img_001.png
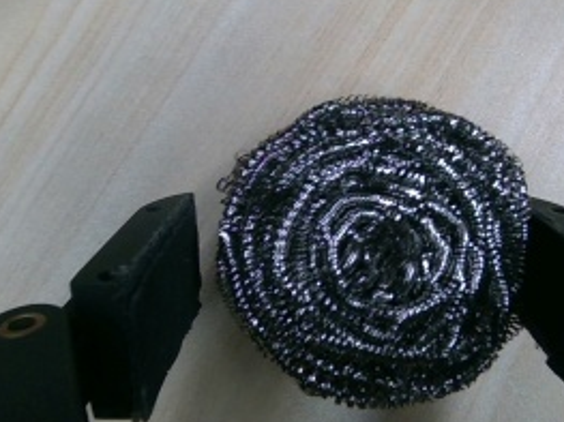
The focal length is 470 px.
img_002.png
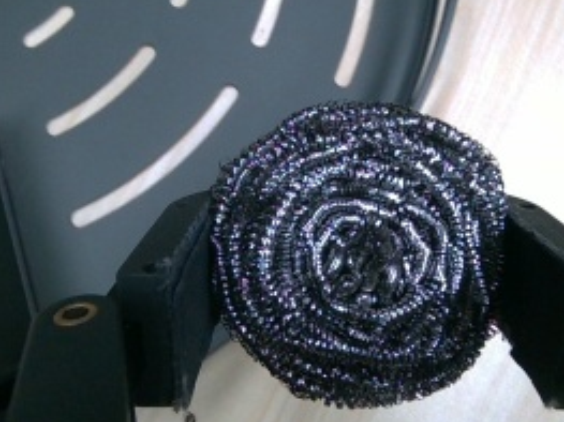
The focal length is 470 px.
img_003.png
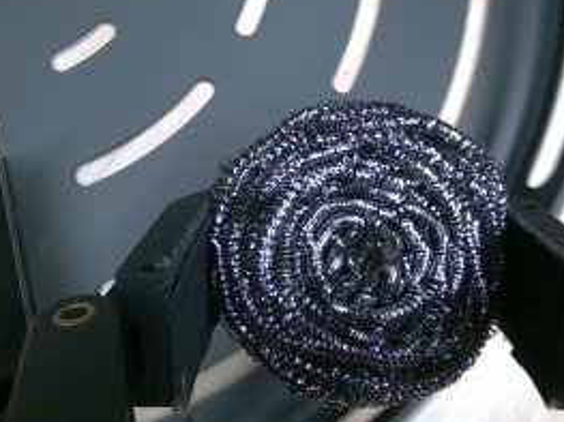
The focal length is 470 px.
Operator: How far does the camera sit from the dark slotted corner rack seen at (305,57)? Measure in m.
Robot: Somewhere near 0.167 m.
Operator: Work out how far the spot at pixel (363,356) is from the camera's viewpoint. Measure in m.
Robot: Around 0.082 m.
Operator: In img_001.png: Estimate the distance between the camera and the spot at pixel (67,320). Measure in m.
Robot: Depth: 0.066 m.
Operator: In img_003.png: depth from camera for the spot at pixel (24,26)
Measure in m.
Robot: 0.167 m, roughly.
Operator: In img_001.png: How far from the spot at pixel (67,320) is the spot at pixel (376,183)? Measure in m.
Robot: Just about 0.052 m.
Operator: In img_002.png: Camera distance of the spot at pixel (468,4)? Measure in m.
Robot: The spot at pixel (468,4) sits about 0.202 m away.
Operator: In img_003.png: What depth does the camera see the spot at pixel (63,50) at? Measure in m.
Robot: About 0.167 m.
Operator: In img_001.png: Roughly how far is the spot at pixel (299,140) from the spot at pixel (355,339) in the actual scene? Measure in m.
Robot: Around 0.036 m, point to point.
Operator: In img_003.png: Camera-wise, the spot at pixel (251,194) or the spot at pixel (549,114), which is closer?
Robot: The spot at pixel (251,194) is nearer.
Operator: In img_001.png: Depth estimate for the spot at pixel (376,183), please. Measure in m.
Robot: Estimated at 0.080 m.
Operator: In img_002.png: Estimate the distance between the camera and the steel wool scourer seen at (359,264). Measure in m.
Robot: The depth is 0.082 m.
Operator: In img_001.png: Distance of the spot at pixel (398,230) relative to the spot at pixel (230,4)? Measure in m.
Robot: Roughly 0.080 m.
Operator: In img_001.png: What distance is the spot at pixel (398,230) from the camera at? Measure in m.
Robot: It's about 0.077 m away.
